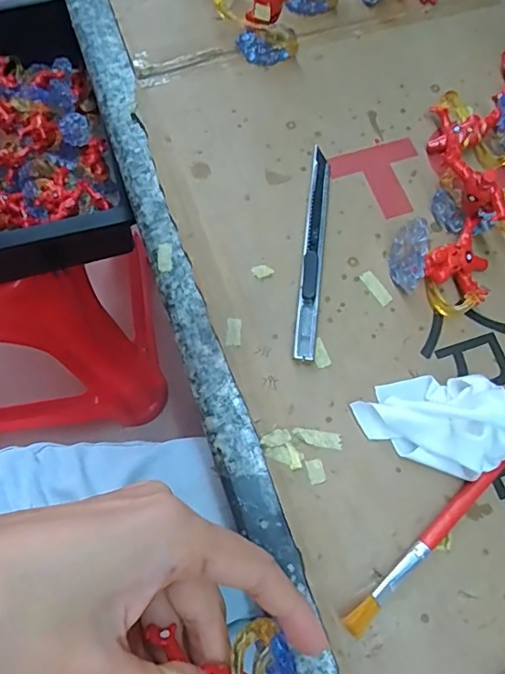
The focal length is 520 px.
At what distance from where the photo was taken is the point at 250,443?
0.861ft

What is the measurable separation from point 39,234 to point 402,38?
1.095ft

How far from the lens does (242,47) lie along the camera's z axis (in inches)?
13.29

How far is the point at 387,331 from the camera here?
0.28 meters

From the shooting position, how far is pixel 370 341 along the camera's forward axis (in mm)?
275

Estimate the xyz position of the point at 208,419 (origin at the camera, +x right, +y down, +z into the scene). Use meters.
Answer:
(-0.023, 0.043, 0.267)

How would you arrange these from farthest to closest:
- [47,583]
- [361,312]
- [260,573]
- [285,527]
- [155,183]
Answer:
[155,183]
[361,312]
[285,527]
[260,573]
[47,583]

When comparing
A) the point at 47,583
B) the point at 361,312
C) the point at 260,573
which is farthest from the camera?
the point at 361,312

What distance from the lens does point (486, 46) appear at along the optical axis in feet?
1.14

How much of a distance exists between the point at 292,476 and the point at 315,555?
0.04m

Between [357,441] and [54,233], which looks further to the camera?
[54,233]

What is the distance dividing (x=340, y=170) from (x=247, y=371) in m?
0.14

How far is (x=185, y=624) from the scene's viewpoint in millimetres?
196

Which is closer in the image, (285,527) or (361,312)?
(285,527)

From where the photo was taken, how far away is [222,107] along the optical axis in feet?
1.06

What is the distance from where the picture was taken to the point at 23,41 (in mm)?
599

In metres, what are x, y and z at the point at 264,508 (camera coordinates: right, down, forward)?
(0.006, 0.083, 0.252)

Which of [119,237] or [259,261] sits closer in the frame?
[259,261]

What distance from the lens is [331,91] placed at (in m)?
0.33

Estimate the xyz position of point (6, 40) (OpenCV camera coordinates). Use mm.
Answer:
(-280, -337, 593)

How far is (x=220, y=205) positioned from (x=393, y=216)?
0.10 meters

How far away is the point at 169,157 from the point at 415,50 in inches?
7.20

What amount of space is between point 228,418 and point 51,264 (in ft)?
1.15
